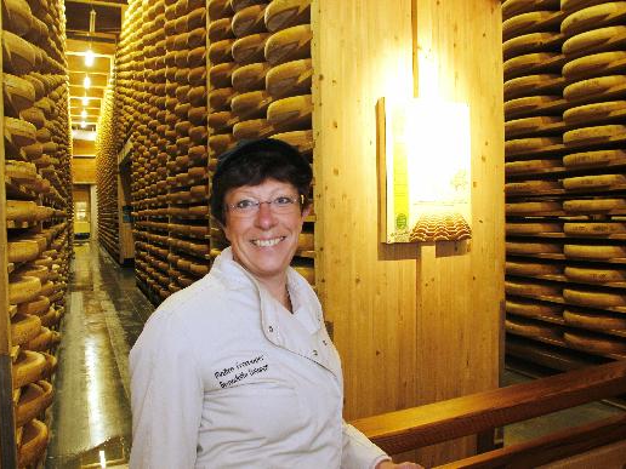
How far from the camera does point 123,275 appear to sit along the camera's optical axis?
12.6 metres

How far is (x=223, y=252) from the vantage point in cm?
135

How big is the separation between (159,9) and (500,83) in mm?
5477

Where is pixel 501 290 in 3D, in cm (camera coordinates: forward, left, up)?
(339, -118, -35)

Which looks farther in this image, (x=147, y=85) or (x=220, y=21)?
(x=147, y=85)

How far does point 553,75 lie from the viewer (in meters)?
5.26

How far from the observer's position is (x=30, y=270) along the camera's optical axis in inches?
123

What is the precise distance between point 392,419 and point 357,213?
1.29m

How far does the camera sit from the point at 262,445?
117 cm

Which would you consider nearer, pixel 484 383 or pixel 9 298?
pixel 9 298

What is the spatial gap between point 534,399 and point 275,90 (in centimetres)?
226

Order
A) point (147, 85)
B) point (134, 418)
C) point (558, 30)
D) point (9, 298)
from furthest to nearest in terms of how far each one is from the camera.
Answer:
1. point (147, 85)
2. point (558, 30)
3. point (9, 298)
4. point (134, 418)

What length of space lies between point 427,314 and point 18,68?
105 inches

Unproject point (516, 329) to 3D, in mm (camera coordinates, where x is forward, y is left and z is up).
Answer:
(5486, -2061, -961)

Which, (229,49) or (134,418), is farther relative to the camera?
(229,49)

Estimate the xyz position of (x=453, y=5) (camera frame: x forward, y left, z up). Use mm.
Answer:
(3155, -821, 1345)

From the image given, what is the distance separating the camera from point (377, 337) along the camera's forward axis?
3.01 metres

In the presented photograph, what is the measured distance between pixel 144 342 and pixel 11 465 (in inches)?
67.1

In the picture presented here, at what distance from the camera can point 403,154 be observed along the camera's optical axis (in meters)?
2.91

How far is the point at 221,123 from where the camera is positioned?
4.61 metres

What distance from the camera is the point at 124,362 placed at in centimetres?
542

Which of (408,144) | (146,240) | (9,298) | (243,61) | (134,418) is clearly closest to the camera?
(134,418)

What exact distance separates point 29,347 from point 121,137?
9.63 metres
